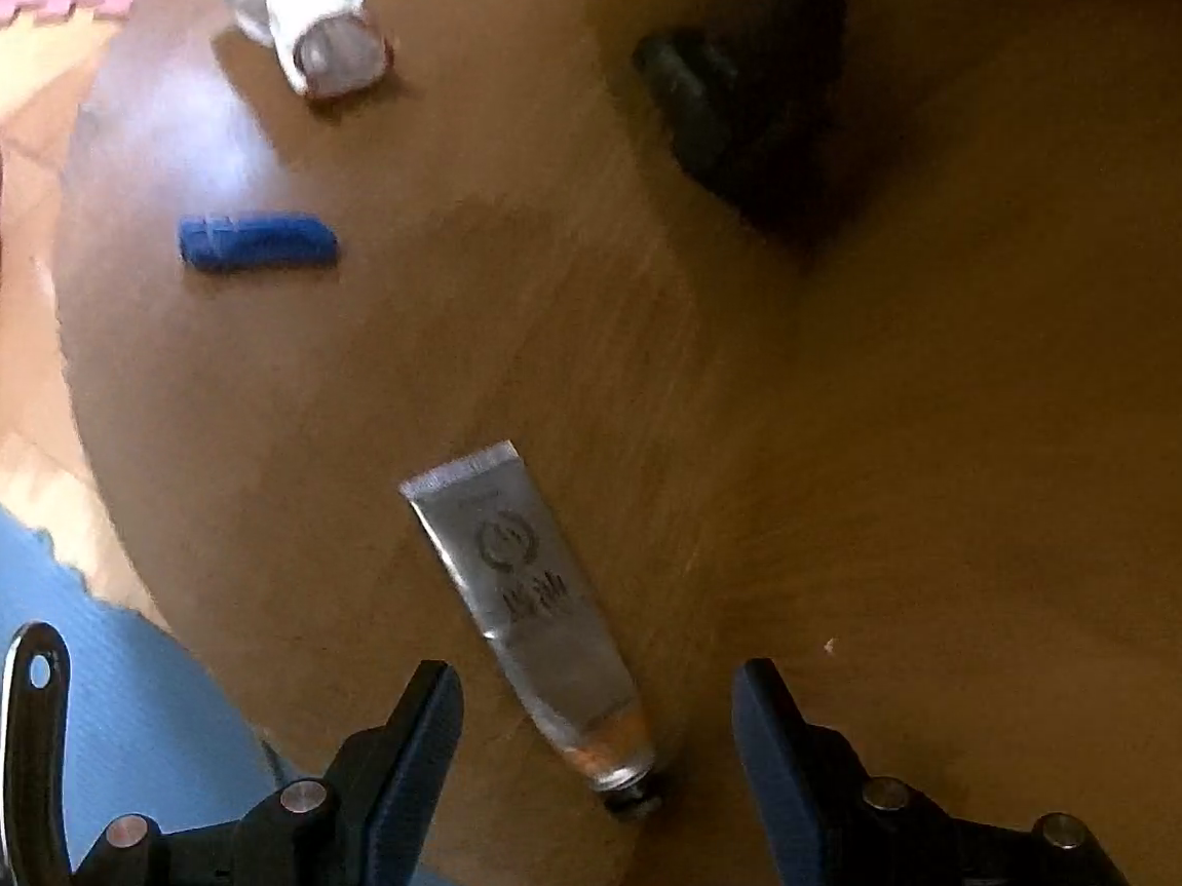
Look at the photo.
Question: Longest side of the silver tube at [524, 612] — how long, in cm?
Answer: 12 cm.

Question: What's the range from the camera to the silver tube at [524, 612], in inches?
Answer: 7 in.

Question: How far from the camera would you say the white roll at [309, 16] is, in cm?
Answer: 15 cm.

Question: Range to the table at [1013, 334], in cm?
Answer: 15 cm.

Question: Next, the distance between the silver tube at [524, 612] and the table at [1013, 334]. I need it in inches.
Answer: 7 in.

